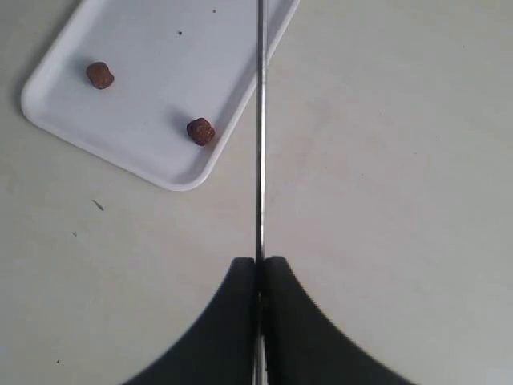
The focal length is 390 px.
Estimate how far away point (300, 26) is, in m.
0.417
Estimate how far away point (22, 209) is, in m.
0.366
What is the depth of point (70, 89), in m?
0.389
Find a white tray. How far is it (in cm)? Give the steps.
Position in the image: (180, 56)
Edge pixels: (67, 24), (242, 110)
Size in the image = √((242 − 67)² + (110 − 24)²) = 195 px
True size ≈ 19.4 cm
Depth = focal length × true size ÷ size in the image = 390 × 19.4 ÷ 195 = 38.8 cm
